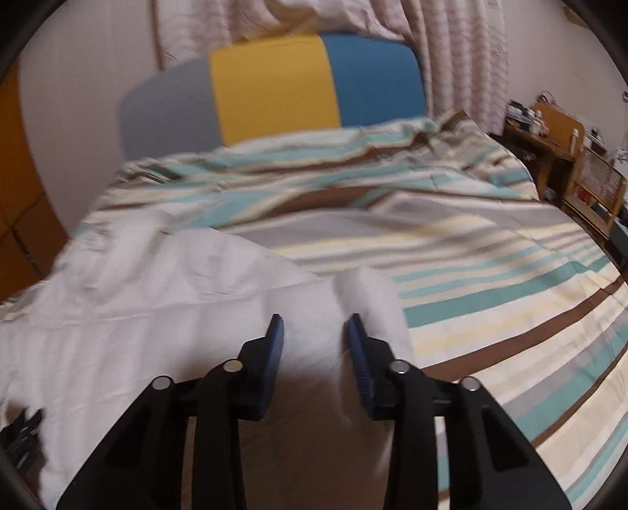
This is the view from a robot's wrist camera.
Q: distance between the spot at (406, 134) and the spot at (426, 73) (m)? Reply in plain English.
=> approx 0.366 m
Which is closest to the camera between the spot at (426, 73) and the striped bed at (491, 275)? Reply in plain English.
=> I'd say the striped bed at (491, 275).
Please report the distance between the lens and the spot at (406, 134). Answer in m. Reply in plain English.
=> It's about 0.681 m away.
